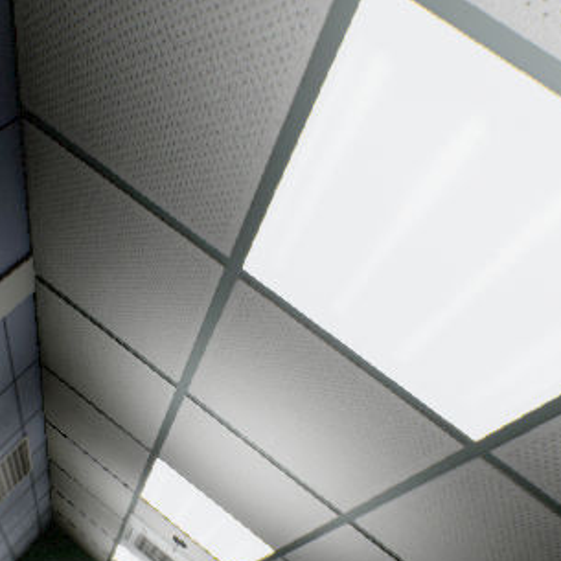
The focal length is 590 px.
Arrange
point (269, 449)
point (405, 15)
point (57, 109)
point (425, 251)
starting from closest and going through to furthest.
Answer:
point (405, 15) → point (425, 251) → point (57, 109) → point (269, 449)

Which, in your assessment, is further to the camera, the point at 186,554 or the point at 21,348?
the point at 186,554

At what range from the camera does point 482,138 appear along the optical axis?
1.40 m

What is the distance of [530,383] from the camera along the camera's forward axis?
1.70 meters

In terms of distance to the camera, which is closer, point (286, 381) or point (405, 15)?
point (405, 15)

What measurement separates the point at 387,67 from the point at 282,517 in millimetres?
2437

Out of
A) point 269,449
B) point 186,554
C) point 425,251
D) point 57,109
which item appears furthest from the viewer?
point 186,554

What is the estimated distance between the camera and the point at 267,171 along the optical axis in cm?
177

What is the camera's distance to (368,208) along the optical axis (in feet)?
5.41

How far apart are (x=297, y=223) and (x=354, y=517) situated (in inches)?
62.5

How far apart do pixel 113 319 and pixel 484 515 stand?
180 cm

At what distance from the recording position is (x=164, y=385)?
290 centimetres

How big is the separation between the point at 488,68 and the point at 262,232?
781mm

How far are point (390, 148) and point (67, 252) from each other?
165 cm

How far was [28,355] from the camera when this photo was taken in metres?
3.52

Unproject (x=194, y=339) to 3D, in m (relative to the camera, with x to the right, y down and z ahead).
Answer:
(-0.38, 0.26, 2.48)

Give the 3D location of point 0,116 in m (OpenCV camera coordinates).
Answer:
(-1.01, -0.58, 2.14)

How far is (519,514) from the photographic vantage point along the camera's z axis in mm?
2038

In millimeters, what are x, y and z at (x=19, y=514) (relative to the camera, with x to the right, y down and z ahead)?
(-2788, 2479, 5628)

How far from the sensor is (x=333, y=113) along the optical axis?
5.07 ft

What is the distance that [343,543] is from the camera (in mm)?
2894

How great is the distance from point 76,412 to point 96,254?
6.14 ft

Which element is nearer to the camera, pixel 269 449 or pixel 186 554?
pixel 269 449
